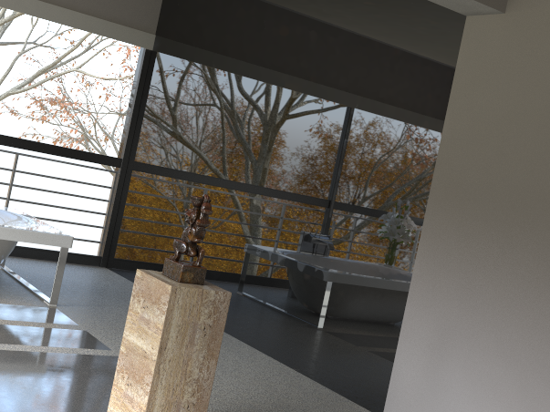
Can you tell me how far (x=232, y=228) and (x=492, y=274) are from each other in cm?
247

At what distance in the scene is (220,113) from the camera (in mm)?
6582

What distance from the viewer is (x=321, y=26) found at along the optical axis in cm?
565

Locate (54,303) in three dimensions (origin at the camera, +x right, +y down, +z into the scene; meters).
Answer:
(-1.55, 0.69, 5.65)

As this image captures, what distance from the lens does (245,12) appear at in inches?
256

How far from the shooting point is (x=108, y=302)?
623cm

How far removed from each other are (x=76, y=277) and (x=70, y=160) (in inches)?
108

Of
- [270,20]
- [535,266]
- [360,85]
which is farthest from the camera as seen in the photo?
[270,20]

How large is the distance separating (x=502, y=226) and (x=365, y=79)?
4.86 ft

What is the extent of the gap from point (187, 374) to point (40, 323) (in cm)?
210

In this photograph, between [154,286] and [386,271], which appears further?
[386,271]

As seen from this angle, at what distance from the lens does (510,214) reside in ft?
13.6

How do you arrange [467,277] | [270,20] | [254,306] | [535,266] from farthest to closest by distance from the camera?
[270,20], [254,306], [467,277], [535,266]

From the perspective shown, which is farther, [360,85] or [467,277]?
[360,85]

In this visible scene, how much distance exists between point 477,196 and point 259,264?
1962mm

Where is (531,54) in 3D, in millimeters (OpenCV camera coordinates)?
(1308, -778, 4176)

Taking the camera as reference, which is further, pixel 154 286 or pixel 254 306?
pixel 254 306

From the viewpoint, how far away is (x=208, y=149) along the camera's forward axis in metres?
6.65

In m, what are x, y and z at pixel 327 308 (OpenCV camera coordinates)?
(0.33, 0.65, 5.15)

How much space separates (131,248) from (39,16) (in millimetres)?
2271

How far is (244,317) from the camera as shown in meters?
5.87

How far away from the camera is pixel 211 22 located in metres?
6.94

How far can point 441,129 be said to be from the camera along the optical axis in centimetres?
460
